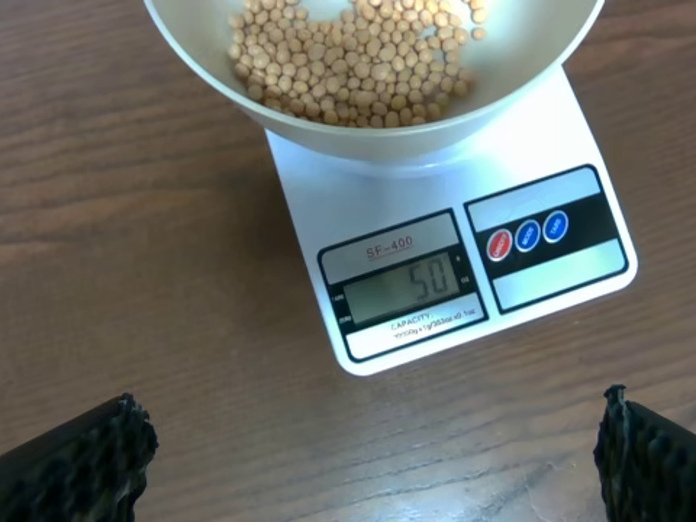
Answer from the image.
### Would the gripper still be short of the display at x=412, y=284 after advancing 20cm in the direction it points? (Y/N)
N

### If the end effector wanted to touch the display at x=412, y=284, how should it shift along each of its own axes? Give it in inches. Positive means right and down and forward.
[0.7, 1.3, 4.8]

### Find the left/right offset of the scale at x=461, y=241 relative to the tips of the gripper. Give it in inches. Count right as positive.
1.6

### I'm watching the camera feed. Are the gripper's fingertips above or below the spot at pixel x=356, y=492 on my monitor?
above

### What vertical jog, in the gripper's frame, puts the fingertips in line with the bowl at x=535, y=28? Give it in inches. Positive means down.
-2.9

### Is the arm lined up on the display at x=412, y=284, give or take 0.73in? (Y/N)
N

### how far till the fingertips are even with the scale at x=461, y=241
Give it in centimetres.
13.3

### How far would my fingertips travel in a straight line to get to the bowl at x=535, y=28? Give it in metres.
0.186

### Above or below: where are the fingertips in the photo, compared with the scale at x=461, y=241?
below

